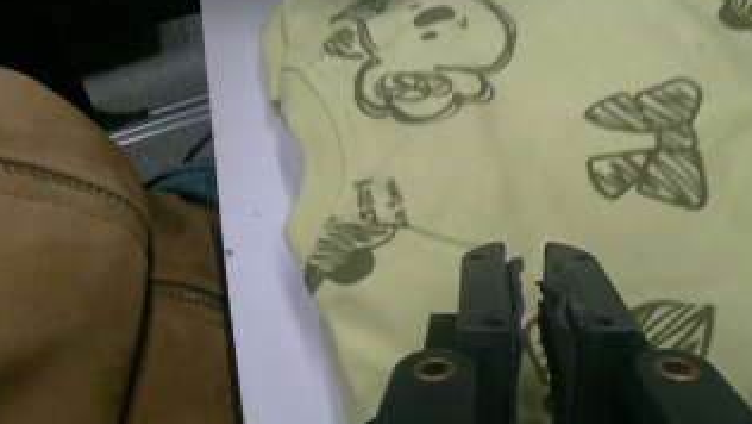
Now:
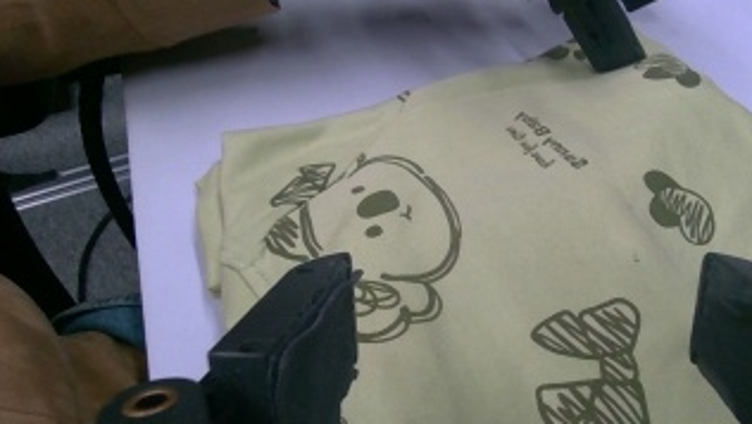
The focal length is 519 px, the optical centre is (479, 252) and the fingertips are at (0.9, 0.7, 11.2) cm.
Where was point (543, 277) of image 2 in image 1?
[600, 67]
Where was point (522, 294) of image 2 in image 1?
[577, 81]
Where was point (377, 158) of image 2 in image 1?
out of view
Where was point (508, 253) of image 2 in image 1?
[564, 49]
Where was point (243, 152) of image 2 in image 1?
out of view
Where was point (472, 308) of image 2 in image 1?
[524, 94]
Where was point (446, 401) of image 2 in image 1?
[494, 166]
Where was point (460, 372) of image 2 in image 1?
[509, 145]
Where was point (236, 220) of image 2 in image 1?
[297, 33]
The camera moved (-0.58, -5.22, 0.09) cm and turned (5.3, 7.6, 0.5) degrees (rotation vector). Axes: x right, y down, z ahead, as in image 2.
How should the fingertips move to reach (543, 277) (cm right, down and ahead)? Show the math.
Match in image 1: (600, 67)
Lens distortion: small
Corrected for the turn = (600, 67) rotated by (-5.3, -7.6, -0.5) degrees = (526, 122)
Disparity in y = 122 - 277 = -155 px
Pixels from centre = 122 - 252 = -130 px
Depth = (focal length * move down - pixels from centre * move ahead) / disparity = (519 * (-5.22) - (-130) * 0.09) / (-155) = (-2709.18 - (-11.7)) / (-155) = -2697.48 / (-155) = 17.4 cm
Right of the camera = (x - centre x) * depth / focal length = (543 - 479) * 17.4 / 519 = 2.1 cm
Down from the camera = (y - centre y) * depth / focal length = (277 - 252) * 17.4 / 519 = 0.8 cm
Offset = (right, down, depth) - fingertips = (2.1, 0.8, 17.4) - (0.9, 0.7, 11.2) = (1.2, 0.1, 6.2) cm
Would the fingertips close on that exact spot? no
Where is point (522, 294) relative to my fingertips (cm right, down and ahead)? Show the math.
Match in image 1: (577, 81)
Lens distortion: small
Corrected for the turn = (577, 81) rotated by (-5.3, -7.6, -0.5) degrees = (504, 135)
Disparity in y = 135 - 294 = -159 px
Pixels from centre = 135 - 252 = -117 px
Depth = (focal length * move down - pixels from centre * move ahead) / disparity = (519 * (-5.22) - (-117) * 0.09) / (-159) = (-2709.18 - (-10.53)) / (-159) = -2698.65 / (-159) = 17.0 cm
Right of the camera = (x - centre x) * depth / focal length = (522 - 479) * 17.0 / 519 = 1.4 cm
Down from the camera = (y - centre y) * depth / focal length = (294 - 252) * 17.0 / 519 = 1.4 cm
Offset = (right, down, depth) - fingertips = (1.4, 1.4, 17.0) - (0.9, 0.7, 11.2) = (0.5, 0.7, 5.8) cm
Would the fingertips close on that exact spot? no
